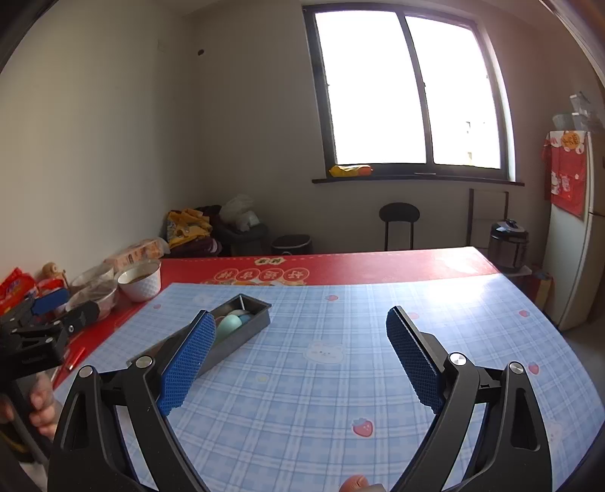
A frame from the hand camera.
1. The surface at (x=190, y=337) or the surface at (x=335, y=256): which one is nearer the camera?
The surface at (x=190, y=337)
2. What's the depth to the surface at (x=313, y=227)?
57.4 in
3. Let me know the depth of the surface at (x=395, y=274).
22.3 in
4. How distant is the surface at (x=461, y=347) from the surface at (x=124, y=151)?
53.9 in
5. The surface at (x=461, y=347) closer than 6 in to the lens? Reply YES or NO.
NO
